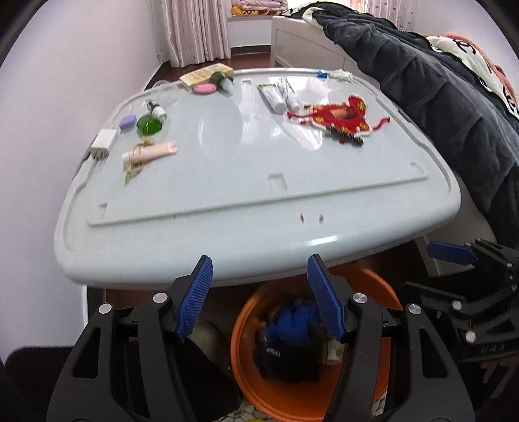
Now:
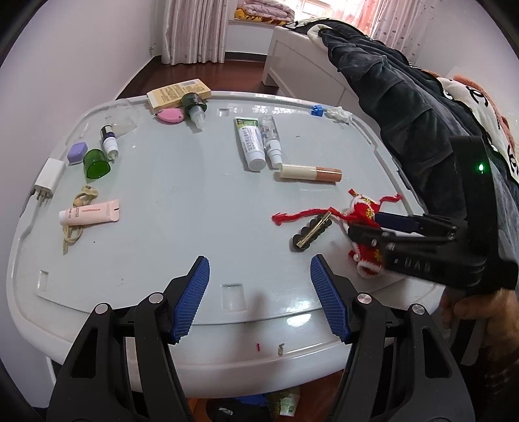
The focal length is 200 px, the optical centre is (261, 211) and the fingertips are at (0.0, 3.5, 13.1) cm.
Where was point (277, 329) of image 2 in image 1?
[315, 204]
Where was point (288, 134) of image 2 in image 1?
[300, 90]
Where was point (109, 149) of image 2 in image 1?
[159, 114]
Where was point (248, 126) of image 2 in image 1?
[269, 87]
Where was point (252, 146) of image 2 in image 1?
[274, 96]
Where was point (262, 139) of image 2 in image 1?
[281, 94]
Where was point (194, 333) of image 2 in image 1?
[246, 212]
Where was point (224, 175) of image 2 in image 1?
[256, 117]
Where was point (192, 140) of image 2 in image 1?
[227, 101]
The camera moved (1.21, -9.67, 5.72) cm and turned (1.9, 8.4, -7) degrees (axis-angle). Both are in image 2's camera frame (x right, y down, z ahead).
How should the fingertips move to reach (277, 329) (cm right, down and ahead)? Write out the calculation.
In image 1: (315, 204)
Lens distortion: too large to triangulate
Estimated depth: about 15.0 cm
Right of the camera: about 1.4 cm
Down from the camera: about 10.1 cm
From the fingertips = (right, down, depth) - fingertips = (1.4, 10.1, 15.0) - (0.0, 3.5, 13.1) = (1.4, 6.6, 1.9) cm
Between the fingers? no
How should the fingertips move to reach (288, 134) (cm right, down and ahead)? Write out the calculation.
In image 1: (300, 90)
Lens distortion: too large to triangulate
Estimated depth: about 30.4 cm
Right of the camera: about 4.4 cm
Down from the camera: about -12.4 cm
From the fingertips = (right, down, depth) - fingertips = (4.4, -12.4, 30.4) - (0.0, 3.5, 13.1) = (4.4, -15.9, 17.3) cm
Between the fingers? no
